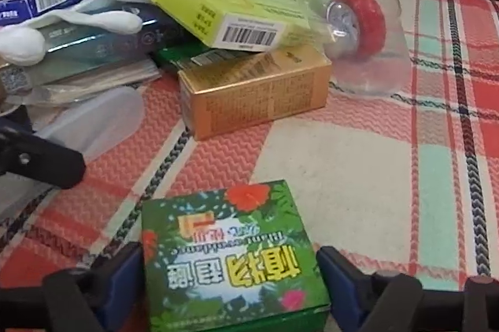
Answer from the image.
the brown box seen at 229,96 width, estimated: 3.7 cm.
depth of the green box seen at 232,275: 12.6 cm.
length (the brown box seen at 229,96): 8.4 cm.
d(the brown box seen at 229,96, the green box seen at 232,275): 11.4 cm.
